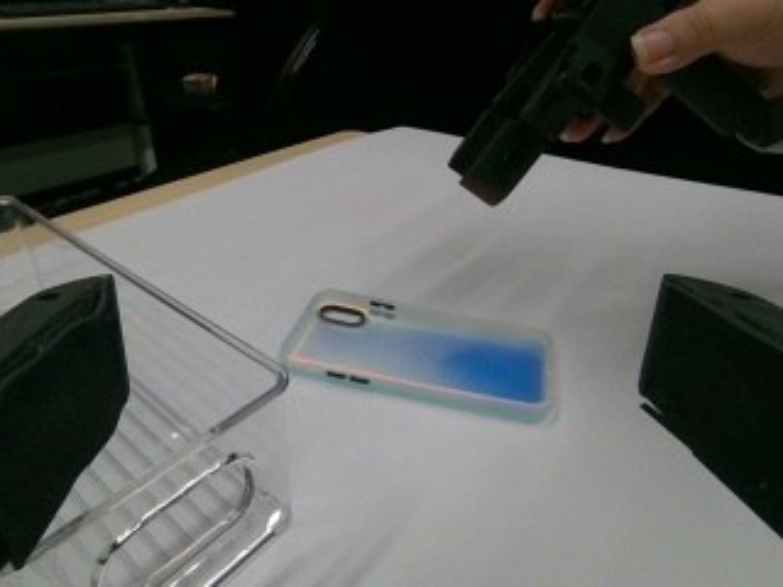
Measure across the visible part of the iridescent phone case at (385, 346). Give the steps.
True size: about 15.2 cm
Opposite edges: (295, 329), (552, 379)
Apparent size = sqrt((552 - 295)^2 + (379 - 329)^2) = 262 px
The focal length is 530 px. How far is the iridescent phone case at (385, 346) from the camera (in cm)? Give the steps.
Depth = focal length * true size / apparent size = 530 * 15.2 / 262 = 30.7 cm
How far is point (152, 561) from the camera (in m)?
0.189
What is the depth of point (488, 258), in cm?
41.8
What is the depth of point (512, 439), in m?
0.256
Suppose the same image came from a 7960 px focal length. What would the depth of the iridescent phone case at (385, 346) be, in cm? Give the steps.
Depth = focal length * true size / apparent size = 7960 * 15.2 / 262 = 461.8 cm
